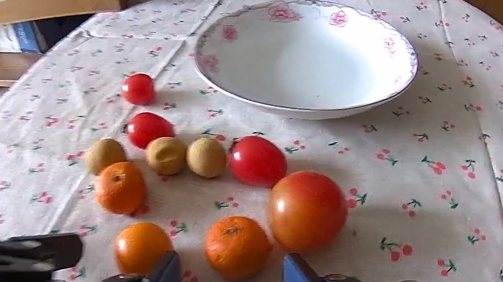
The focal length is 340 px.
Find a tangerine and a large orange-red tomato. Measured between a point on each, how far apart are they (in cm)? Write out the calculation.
Tangerine: at (239, 248), depth ≈ 16.1 cm
Large orange-red tomato: at (308, 210), depth ≈ 15.9 cm
Offset across the image ≈ 3.7 cm
Depth offset = 16.1 − 15.9 = 0.2 cm
Distance = √(offset across the image² + depth offset²) = √(3.7² + 0.2²) = 3.7 cm
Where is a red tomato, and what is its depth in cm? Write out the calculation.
Location: (257, 161)
Edges: (229, 154), (286, 168)
Apparent size = √((286 − 229)² + (168 − 154)²) = 59 px
Physical size ≈ 3.5 cm
Distance from the camera = focal length × physical size ÷ apparent size = 340 × 3.5 ÷ 59 = 20.2 cm
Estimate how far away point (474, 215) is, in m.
0.177
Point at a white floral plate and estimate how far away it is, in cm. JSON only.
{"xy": [300, 59], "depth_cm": 29.0}
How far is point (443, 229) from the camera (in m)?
0.176
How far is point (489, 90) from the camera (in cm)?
24.9
